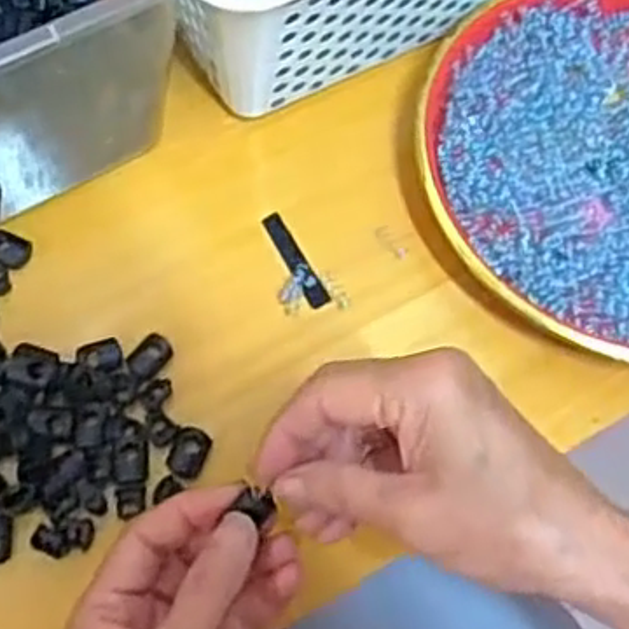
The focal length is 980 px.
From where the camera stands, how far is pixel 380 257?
48.0 centimetres

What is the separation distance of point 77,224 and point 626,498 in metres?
0.782

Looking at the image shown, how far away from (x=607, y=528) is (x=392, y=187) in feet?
0.729

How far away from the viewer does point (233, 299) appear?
46.6cm

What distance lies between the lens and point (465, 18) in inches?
20.04

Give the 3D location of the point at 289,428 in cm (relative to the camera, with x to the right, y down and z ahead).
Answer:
(-0.9, 3.9, 35.0)

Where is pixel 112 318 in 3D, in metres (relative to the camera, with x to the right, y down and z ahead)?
(-0.093, 0.001, 0.457)

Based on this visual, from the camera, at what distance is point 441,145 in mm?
488

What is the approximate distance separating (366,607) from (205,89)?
270mm

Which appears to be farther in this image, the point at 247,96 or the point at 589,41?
the point at 589,41

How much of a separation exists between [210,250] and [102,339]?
6.7 cm

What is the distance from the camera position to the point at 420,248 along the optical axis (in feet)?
1.587

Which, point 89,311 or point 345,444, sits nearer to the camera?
point 345,444

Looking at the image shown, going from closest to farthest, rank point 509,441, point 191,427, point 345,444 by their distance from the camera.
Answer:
point 509,441
point 345,444
point 191,427

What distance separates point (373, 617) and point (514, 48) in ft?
0.976

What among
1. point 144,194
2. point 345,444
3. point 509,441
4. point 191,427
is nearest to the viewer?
point 509,441

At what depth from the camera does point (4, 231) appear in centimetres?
46.8

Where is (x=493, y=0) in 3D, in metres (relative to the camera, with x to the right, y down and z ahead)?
(0.096, -0.168, 0.511)

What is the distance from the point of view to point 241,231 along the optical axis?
481 mm

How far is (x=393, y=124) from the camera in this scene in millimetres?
507

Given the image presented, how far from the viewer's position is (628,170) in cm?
49.2

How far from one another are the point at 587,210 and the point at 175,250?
205 mm

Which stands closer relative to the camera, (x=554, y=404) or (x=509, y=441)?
(x=509, y=441)
